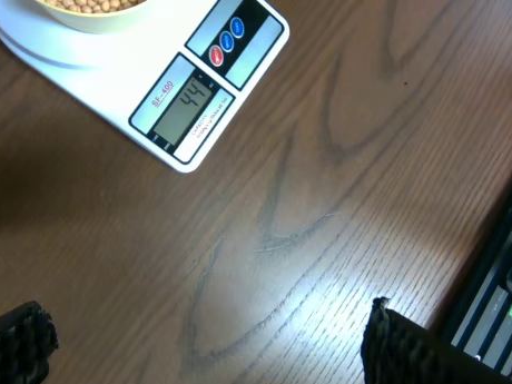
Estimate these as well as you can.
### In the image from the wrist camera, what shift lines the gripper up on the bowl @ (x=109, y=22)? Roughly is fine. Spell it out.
Left: six centimetres, then up: seven centimetres

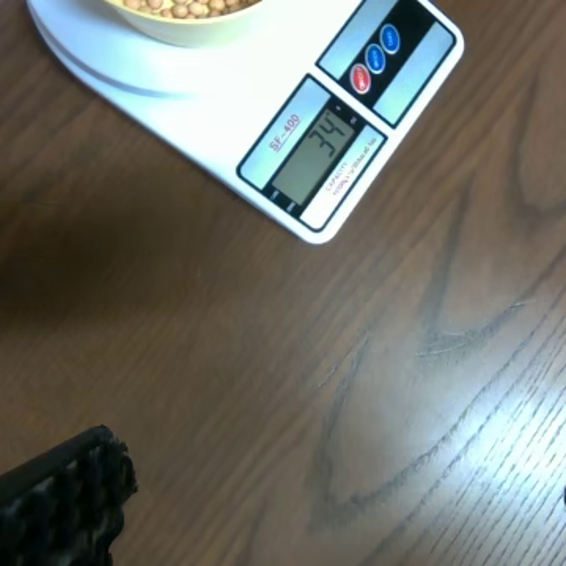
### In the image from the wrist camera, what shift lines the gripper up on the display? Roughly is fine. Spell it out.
Left: one centimetre, then up: two centimetres

